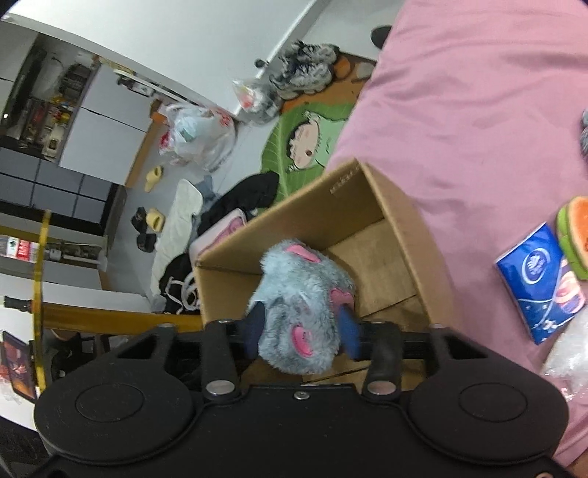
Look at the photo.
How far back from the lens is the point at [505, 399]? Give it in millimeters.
42 mm
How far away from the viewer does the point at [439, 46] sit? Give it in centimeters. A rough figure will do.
20 cm
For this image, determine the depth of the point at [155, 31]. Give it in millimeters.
647 mm
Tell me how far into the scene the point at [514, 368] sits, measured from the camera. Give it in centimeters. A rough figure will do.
5 cm
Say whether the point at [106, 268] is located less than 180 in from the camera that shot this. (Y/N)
Y
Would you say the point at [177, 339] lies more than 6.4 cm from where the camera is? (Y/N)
Y
